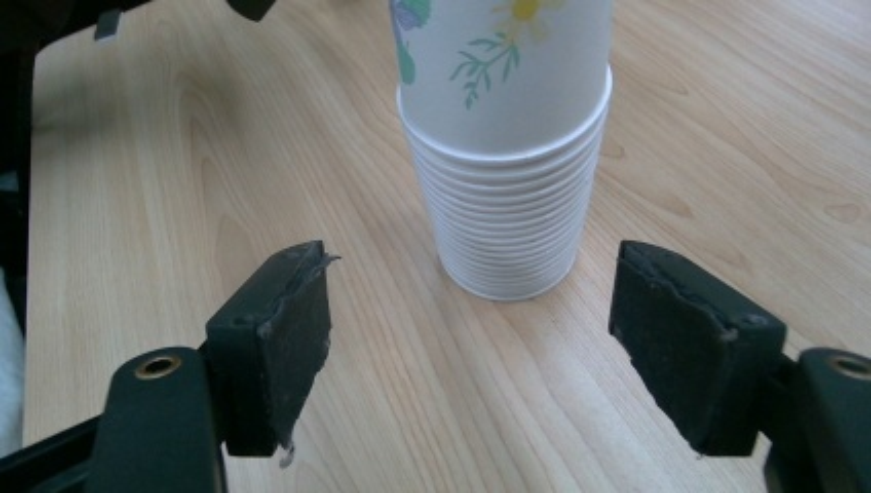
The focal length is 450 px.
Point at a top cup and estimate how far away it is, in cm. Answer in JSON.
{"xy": [504, 58], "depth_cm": 11.2}
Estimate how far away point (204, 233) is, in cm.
27.4
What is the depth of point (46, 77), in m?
0.399
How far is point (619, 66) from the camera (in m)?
0.295
